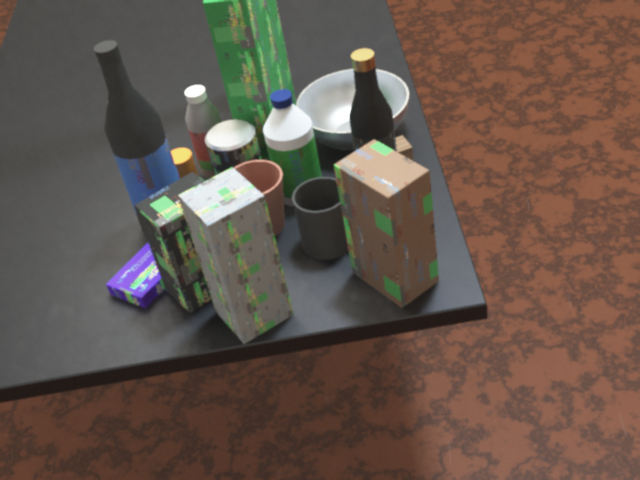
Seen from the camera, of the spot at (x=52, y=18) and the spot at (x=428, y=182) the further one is the spot at (x=52, y=18).
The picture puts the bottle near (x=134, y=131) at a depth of 46.5 inches.
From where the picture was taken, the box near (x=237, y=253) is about 41.2 inches away.
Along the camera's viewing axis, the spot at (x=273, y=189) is 47.8 inches out.
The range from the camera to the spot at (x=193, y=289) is 46.1 inches.
